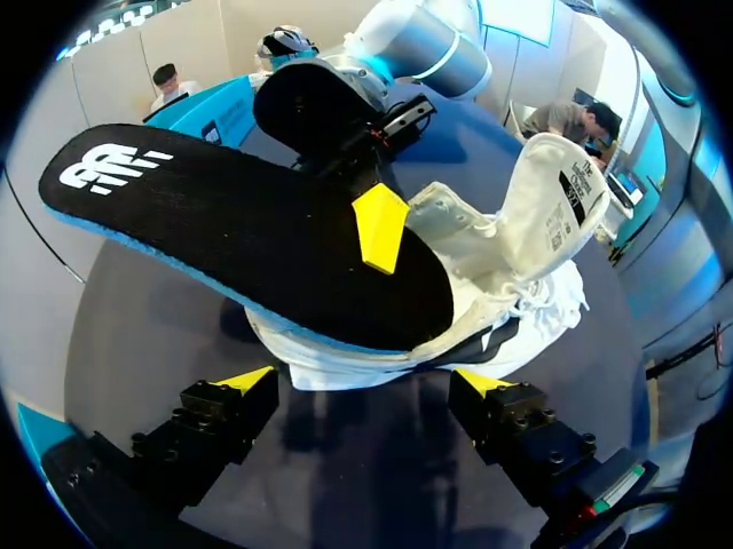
- Where along the depth axis is point 404,166, counting from the camera?
- Roughly 33.4 centimetres
- Which one's nearer, point 353,301 or point 292,431?
- Point 353,301
- I'm wondering how far point 292,431 is from point 353,301.
- Roughly 13.7 centimetres
- How far is it from point 404,166 over to point 439,399?
- Roughly 31.4 centimetres
- Depth of point 504,101 from the viewer?
- Roughly 125.3 centimetres
- If you measured from the camera, would point 355,185 or point 229,351 be closer?
- Point 355,185
- the depth at point 439,399?
- Roughly 17.2 centimetres
